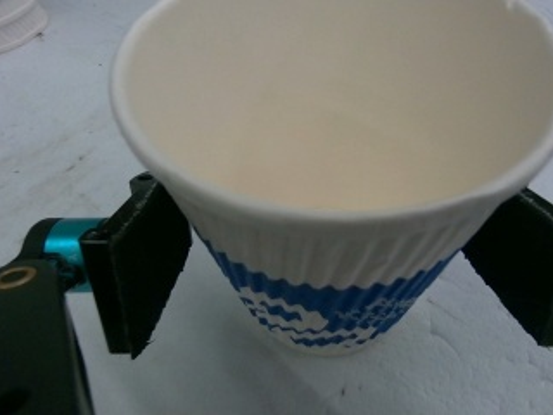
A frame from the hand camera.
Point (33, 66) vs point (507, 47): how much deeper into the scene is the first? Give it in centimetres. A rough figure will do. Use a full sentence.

The additional distance from the camera to point (33, 66), beyond point (507, 47), is 18cm.

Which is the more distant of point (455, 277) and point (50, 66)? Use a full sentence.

Of point (455, 277) and point (50, 66), the one farther from the camera is point (50, 66).

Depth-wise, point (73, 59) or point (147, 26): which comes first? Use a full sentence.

Measured from the camera, the closer of point (73, 59) and point (147, 26) is point (147, 26).

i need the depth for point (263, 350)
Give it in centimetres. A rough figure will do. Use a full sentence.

By my estimate, point (263, 350) is 12cm from the camera.

